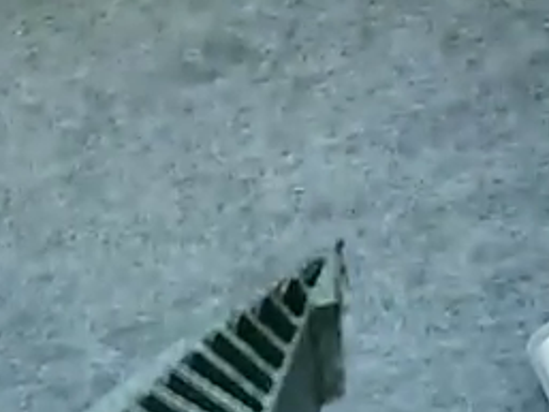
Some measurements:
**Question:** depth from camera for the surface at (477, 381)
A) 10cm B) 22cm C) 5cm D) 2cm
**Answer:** B

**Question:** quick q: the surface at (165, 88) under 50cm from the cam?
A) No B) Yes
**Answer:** B

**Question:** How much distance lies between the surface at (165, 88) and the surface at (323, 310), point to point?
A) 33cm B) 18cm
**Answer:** B

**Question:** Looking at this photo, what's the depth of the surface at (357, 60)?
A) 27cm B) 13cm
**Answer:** A

